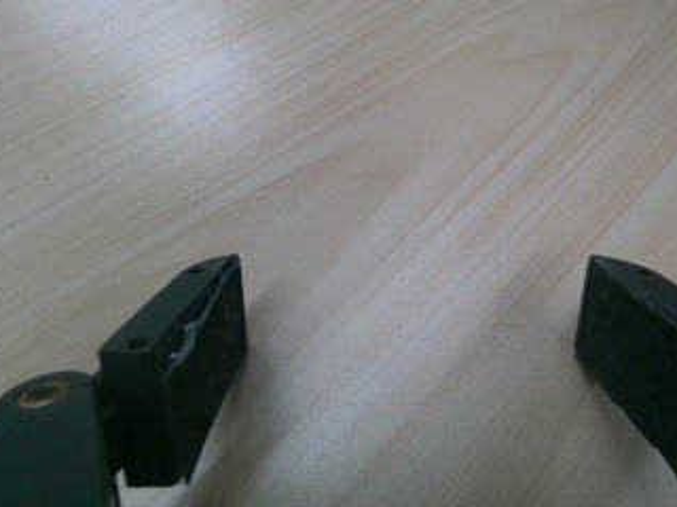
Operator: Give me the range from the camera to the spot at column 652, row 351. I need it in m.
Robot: 0.068 m.
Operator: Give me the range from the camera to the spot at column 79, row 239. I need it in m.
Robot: 0.121 m.
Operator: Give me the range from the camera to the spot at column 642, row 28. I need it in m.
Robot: 0.154 m.
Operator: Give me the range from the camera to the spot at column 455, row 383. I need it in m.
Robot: 0.098 m.
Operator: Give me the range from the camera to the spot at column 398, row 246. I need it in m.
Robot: 0.116 m.
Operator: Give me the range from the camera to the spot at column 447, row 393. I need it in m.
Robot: 0.097 m.
